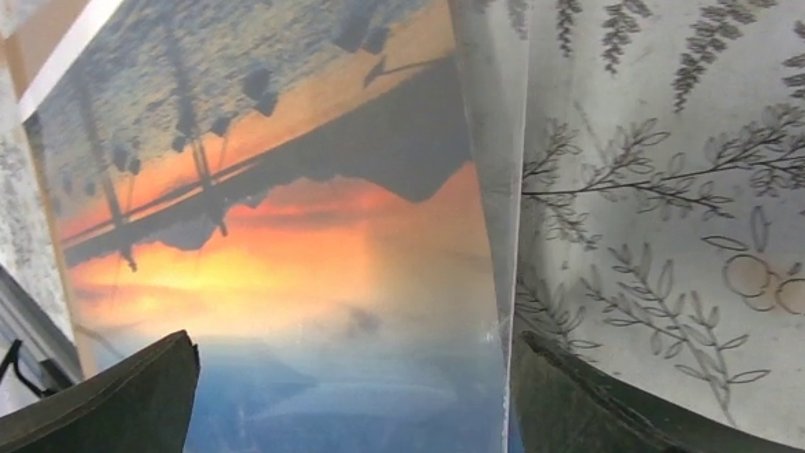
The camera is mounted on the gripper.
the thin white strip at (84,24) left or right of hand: left
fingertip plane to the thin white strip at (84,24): 237 mm
